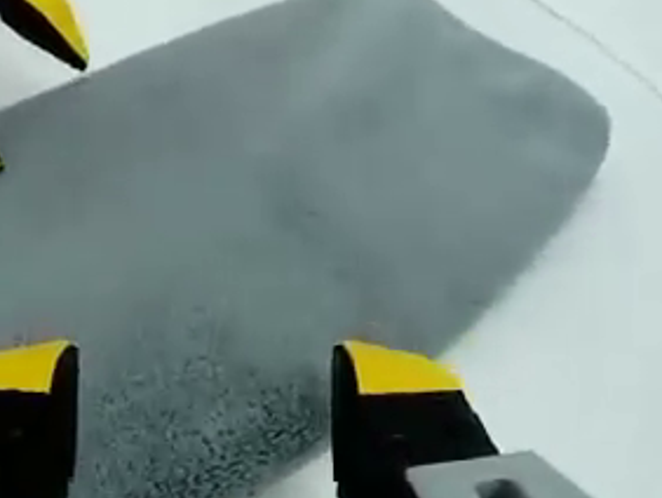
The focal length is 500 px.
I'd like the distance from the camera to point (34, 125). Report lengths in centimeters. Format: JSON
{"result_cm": 19.3}
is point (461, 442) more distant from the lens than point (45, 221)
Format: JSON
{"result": false}
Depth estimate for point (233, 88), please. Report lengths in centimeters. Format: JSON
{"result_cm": 23.1}
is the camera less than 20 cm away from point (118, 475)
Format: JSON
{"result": true}
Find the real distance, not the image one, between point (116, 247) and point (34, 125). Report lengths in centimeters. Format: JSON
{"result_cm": 8.1}
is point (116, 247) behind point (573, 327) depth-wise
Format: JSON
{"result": false}
